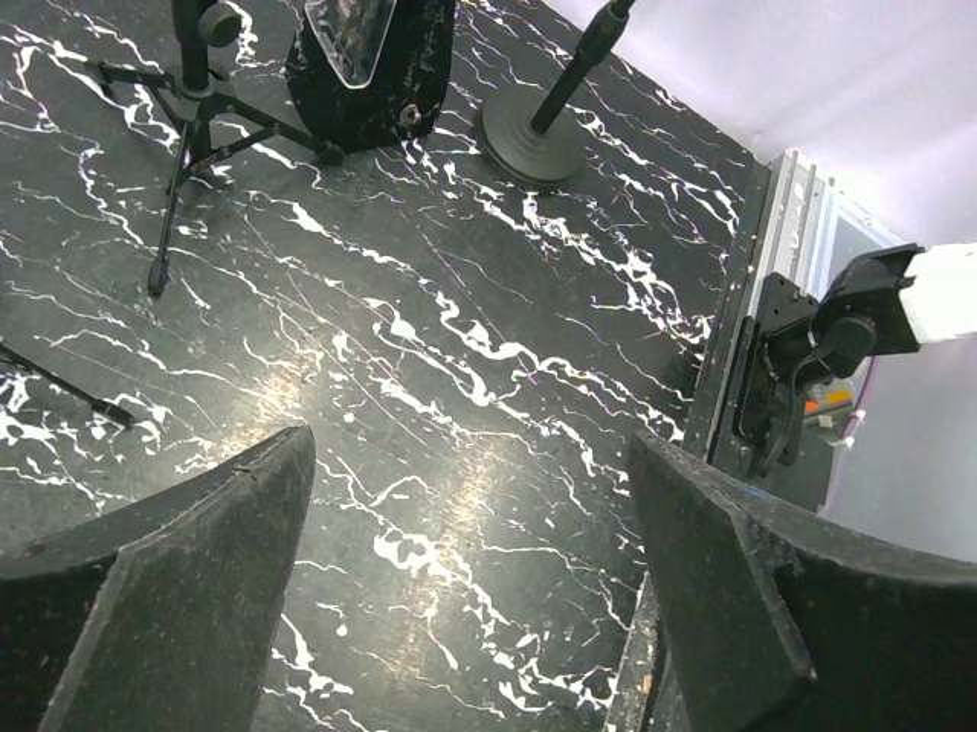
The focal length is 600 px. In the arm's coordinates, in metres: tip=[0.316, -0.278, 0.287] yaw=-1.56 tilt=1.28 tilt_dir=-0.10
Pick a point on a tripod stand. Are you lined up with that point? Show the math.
Tripod stand: at (205, 23)
Going straight down, the gripper lands at: (319, 547)
Offset right in the image ≈ -0.103 m
Offset up in the image ≈ 0.230 m
Image right, in the arm's axes = (cos(yaw), sin(yaw)) = (cos(-1.56), sin(-1.56)) = (0.011, -1.000)
Image up, in the arm's axes = (-sin(yaw), cos(yaw)) = (1.000, 0.011)
Move = offset right * image right + offset up * image up = -0.103 * (0.011, -1.000) + 0.230 * (1.000, 0.011) = (0.229, 0.106) m
New position = tip + move = (0.316, -0.278) + (0.229, 0.106) = (0.545, -0.172) m
Length of the move = sqrt(0.229^2 + 0.106^2) = 0.252 m
Lined up (within 0.02 m)? 0.252 >= 0.02, so no
